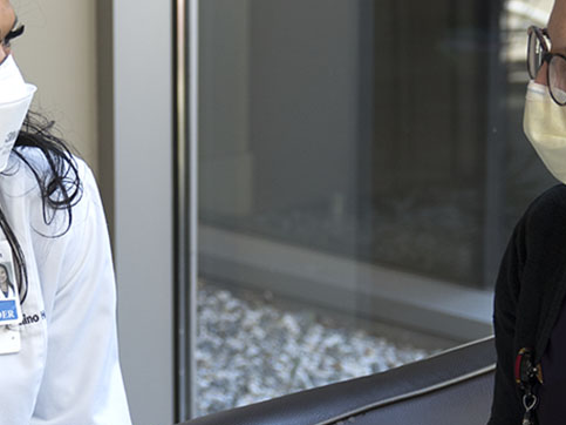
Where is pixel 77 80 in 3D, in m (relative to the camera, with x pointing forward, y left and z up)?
(3.07, 0.46, 0.30)

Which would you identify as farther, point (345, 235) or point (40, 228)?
point (345, 235)

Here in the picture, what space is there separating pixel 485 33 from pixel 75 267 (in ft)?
6.51

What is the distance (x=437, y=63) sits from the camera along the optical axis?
12.2 feet

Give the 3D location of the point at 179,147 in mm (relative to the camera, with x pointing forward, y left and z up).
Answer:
(3189, 241, 152)

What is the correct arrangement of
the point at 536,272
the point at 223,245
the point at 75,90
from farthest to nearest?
the point at 223,245
the point at 75,90
the point at 536,272

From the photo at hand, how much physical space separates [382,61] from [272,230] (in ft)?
1.78

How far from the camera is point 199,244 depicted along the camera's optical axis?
3.56 m

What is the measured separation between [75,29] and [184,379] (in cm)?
90

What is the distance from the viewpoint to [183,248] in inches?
128

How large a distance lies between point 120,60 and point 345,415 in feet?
4.28

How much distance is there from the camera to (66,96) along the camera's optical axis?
3.06 m

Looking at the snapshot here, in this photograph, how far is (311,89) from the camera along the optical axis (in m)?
3.66

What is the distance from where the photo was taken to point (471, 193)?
149 inches

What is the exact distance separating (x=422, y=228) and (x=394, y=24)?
22.5 inches

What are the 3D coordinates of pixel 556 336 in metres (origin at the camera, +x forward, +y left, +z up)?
(1.71, -0.34, -0.15)

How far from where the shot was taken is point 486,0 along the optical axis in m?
3.60

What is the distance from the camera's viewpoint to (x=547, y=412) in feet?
5.59

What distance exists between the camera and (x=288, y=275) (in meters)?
3.79

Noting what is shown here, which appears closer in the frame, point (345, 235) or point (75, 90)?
point (75, 90)

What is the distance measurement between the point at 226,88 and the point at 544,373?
6.38ft

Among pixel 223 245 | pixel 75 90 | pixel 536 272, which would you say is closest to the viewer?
pixel 536 272

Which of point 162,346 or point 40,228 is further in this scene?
point 162,346
